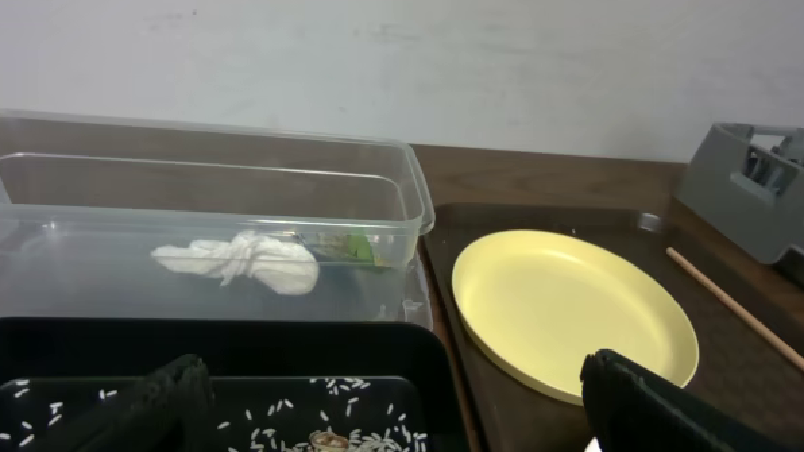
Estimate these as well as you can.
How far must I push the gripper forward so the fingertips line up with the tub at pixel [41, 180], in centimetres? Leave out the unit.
24.7

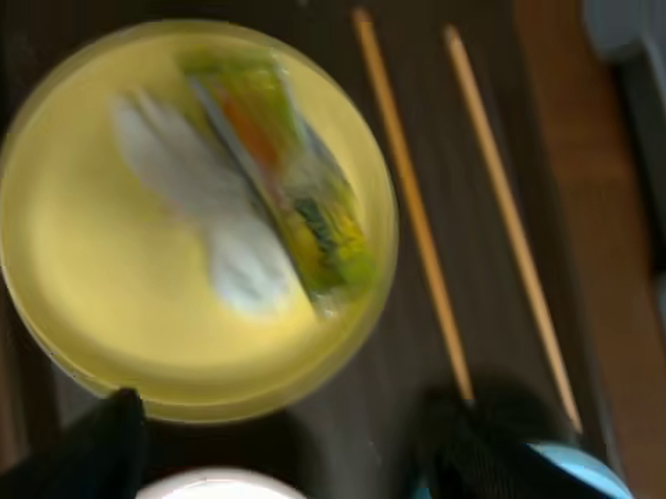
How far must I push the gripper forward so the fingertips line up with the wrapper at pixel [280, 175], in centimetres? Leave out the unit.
14.2

